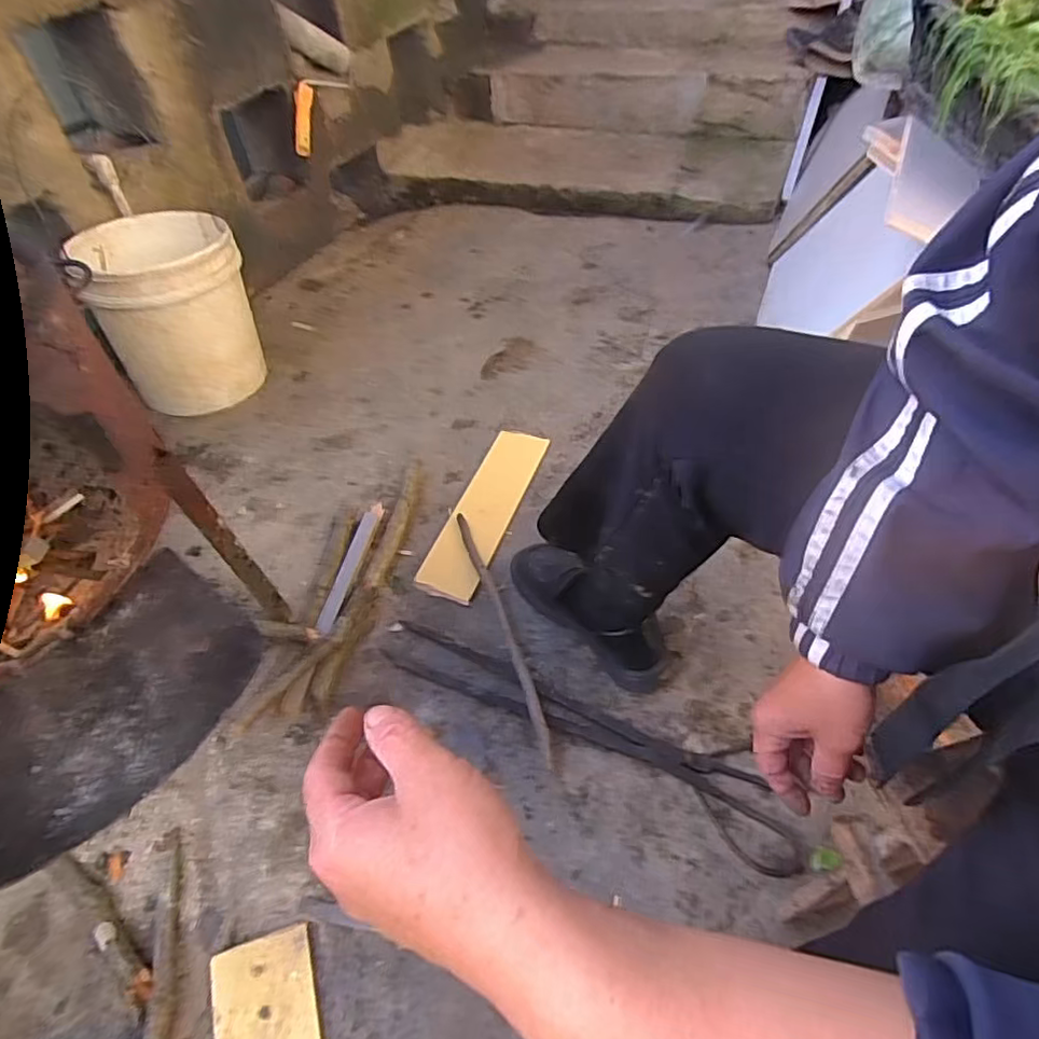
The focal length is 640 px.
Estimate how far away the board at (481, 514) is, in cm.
93.8
